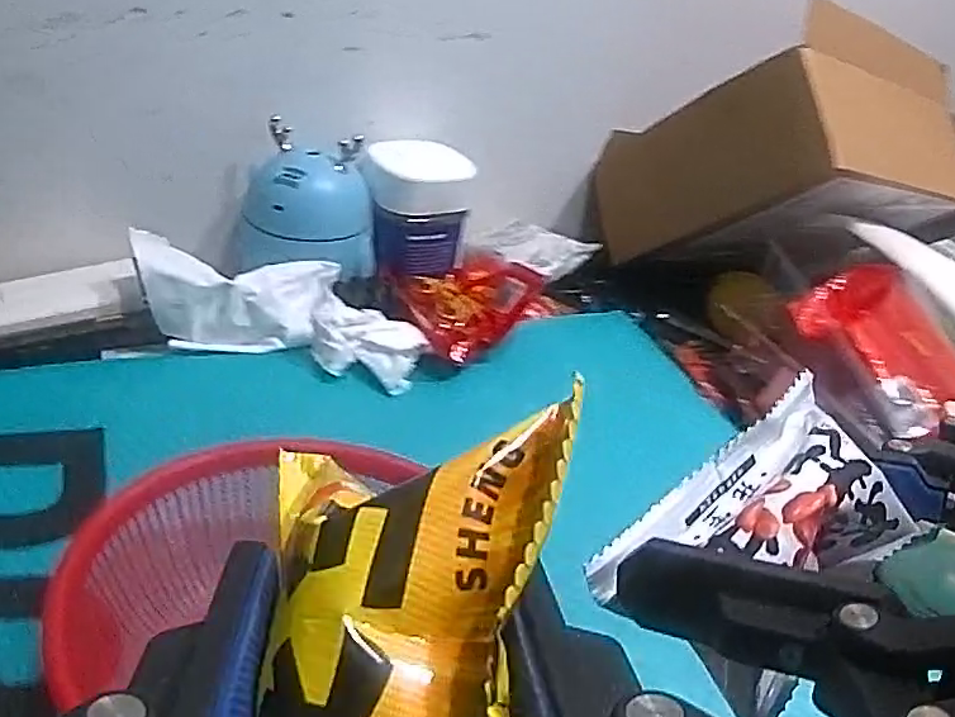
Q: Looking at this picture, how long is the white-lidded jar near (418, 181) (cm)? Roughly is fine. Spell it out.
A: Ten centimetres.
Q: Can you estimate how wide the white-lidded jar near (418, 181) actually is (cm)? Roughly is fine. Spell it out.
A: Six centimetres.
Q: depth check: the yellow snack packet near (383, 684) vs the cardboard box near (840, 124), which is farther
A: The cardboard box.
